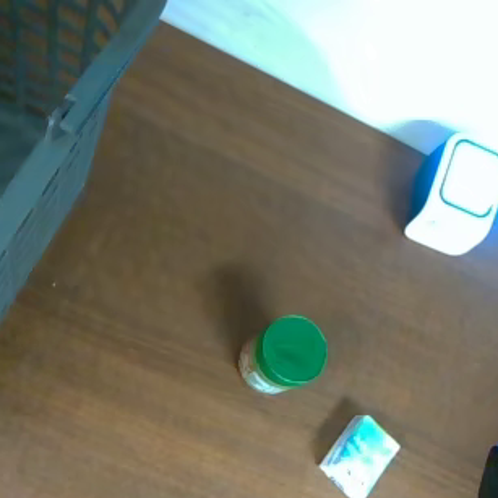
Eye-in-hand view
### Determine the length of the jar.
9.5 centimetres

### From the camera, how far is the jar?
49.9 centimetres

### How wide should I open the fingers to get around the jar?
6.4 centimetres

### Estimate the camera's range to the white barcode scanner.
63.7 centimetres

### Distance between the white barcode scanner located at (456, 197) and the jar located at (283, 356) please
31.8 centimetres

